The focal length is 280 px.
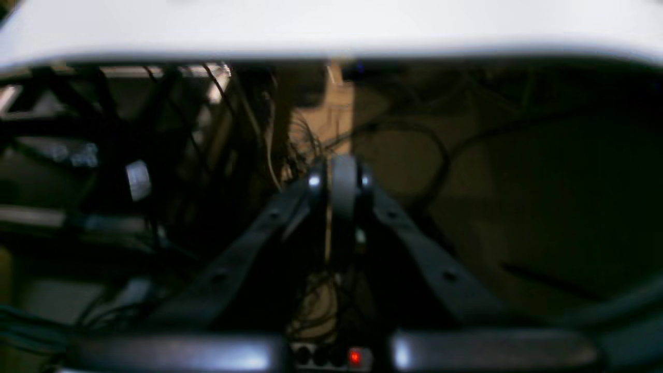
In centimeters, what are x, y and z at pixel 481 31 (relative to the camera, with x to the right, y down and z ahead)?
(8.0, -8.7, 15.4)

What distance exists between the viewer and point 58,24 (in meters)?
0.217

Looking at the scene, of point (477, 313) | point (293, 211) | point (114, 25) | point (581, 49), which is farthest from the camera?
point (114, 25)

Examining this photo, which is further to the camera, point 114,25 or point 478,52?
point 114,25

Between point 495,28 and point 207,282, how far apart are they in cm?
18.5

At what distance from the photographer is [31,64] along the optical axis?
0.628ft

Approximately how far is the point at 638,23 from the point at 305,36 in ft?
0.598

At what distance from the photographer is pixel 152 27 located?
19.5cm

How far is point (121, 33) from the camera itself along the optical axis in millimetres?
195

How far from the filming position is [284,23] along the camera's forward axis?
0.590 feet

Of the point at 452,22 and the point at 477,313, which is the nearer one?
the point at 477,313

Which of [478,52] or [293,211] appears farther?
[478,52]

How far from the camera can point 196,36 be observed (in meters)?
0.182

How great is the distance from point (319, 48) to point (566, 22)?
0.447 feet

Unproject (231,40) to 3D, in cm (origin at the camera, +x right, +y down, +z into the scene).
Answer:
(-6.6, -9.3, 17.5)

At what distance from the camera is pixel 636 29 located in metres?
0.144

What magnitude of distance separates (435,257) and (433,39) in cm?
13.5

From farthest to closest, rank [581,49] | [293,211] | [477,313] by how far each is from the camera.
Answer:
[581,49] → [293,211] → [477,313]

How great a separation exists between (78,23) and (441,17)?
267 mm

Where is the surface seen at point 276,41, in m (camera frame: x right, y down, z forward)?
(-0.036, -0.089, 0.170)

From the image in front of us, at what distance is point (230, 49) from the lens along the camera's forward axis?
0.169 metres

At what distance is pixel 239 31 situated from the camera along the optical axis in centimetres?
18.0
